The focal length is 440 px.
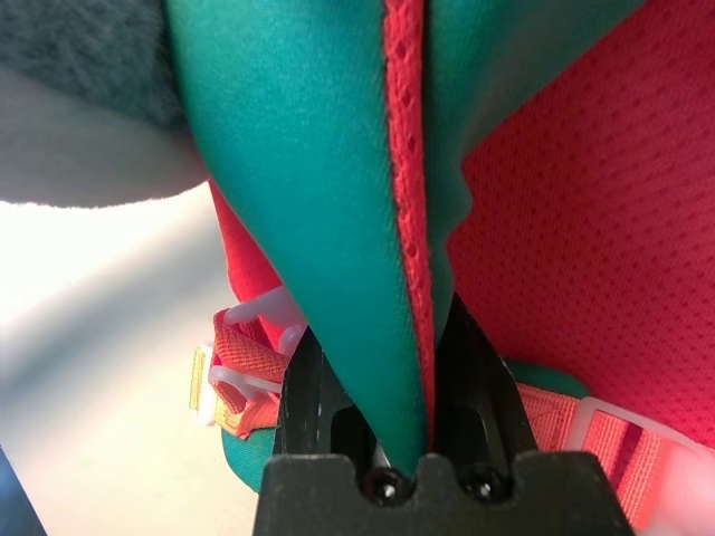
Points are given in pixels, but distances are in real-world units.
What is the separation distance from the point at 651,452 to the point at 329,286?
0.105 meters

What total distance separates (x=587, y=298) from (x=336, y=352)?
78 millimetres

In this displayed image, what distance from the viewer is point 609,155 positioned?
0.097 metres

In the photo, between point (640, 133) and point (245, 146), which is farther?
point (640, 133)

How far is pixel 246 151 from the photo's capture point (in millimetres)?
60

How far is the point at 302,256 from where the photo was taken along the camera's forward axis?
0.066 metres

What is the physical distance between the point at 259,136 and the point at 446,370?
2.14 inches

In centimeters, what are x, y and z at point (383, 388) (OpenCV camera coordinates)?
(0.6, 2.0, 7.3)

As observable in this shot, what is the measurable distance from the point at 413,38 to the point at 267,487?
61mm

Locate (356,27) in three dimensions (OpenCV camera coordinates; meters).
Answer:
(0.001, -0.026, 0.048)

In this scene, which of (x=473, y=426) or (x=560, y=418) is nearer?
(x=473, y=426)

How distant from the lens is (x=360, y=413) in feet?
0.261

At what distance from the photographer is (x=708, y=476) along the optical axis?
0.114m

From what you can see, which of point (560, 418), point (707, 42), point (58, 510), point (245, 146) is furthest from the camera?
point (58, 510)

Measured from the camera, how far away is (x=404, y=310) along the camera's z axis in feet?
0.214

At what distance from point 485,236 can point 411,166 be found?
0.231 feet

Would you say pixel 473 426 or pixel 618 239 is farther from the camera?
pixel 618 239

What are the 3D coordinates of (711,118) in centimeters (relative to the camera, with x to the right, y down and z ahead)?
(7.2, -3.0, 8.7)

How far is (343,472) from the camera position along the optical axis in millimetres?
64

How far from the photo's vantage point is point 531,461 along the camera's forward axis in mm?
63

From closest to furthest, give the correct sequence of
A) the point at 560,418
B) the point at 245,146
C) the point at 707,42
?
the point at 245,146 < the point at 707,42 < the point at 560,418

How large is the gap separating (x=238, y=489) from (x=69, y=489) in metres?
0.095

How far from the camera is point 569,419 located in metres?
0.117
